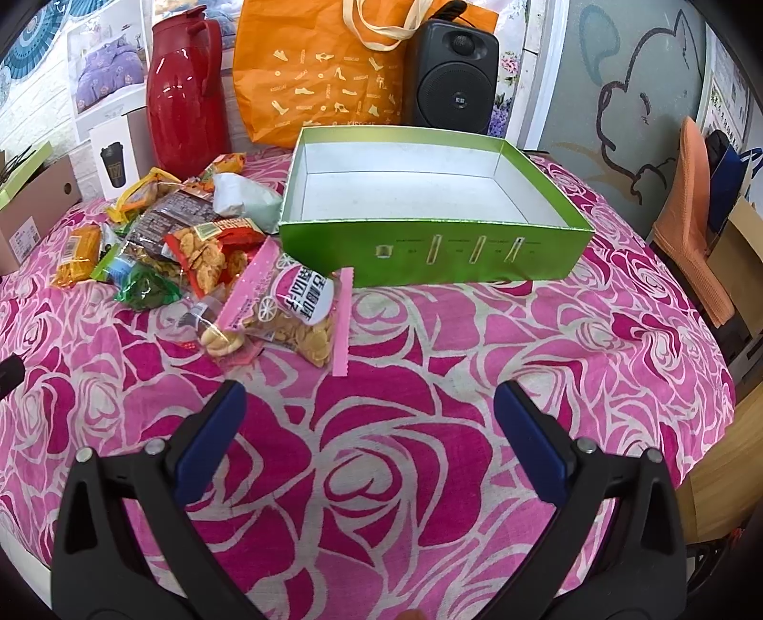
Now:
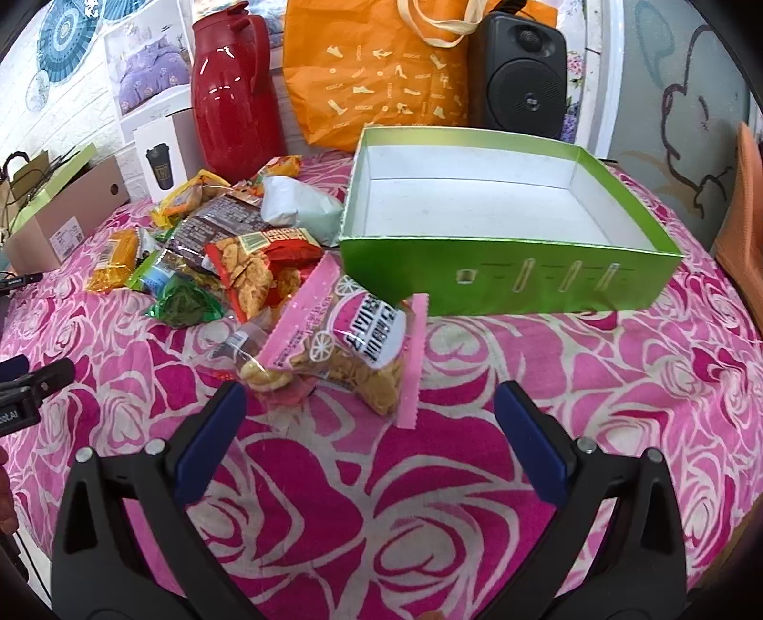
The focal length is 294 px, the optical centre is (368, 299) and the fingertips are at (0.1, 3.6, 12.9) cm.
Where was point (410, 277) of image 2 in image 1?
[337, 253]
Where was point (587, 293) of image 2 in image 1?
[499, 264]
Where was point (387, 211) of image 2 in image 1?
[322, 202]
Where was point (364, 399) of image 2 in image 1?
[304, 355]
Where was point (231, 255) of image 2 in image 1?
[188, 243]
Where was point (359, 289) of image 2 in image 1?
[295, 263]
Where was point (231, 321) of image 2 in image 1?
[189, 301]
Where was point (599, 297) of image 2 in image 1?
[512, 269]
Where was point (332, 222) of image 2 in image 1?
[273, 213]
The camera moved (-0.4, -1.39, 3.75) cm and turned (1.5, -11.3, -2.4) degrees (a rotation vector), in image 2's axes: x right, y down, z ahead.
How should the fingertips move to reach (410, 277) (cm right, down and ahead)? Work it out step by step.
Same point in image 1: (337, 253)
Lens distortion: small
With the camera's turn undone = (337, 253) rotated by (-1.5, 11.3, 2.4) degrees = (397, 261)
Shift in y = 261 - 277 = -16 px
Pixels from centre = 261 - 299 = -38 px
Depth = (focal length · move down - pixels from centre · move ahead) / shift = (294 · (-1.39) - (-38) · 3.75) / (-16) = (-408.66 - (-142.5)) / (-16) = -266.16 / (-16) = 16.6 cm
Right of the camera = (x - centre x) · depth / focal length = (410 - 368) · 16.6 / 294 = 2.4 cm
Down from the camera = (y - centre y) · depth / focal length = (277 - 299) · 16.6 / 294 = -1.2 cm
From the fingertips = (right, down, depth) - fingertips = (2.4, -1.2, 16.6) - (0.1, 3.6, 12.9) = (2.3, -4.8, 3.7) cm
Is that point where the fingertips would close? no
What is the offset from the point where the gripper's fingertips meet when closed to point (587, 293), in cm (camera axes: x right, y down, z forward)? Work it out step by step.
Same point in image 1: (499, 264)
Lens distortion: too large to triangulate
Depth ≈ 16.9 cm
Right of the camera ≈ 15.8 cm
Down from the camera ≈ -0.5 cm
From the fingertips = (right, down, depth) - fingertips = (15.8, -0.5, 16.9) - (0.1, 3.6, 12.9) = (15.7, -4.1, 4.0) cm
Is that point where the fingertips would close? no
